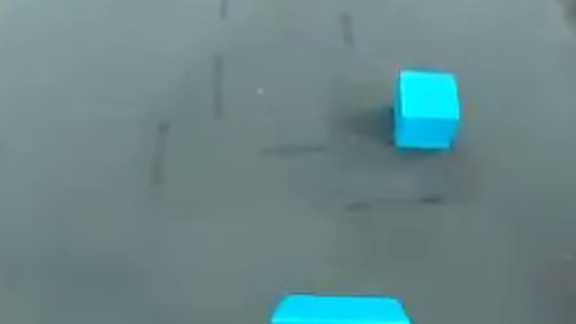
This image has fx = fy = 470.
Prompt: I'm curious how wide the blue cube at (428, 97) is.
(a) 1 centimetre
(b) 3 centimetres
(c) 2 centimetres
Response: b

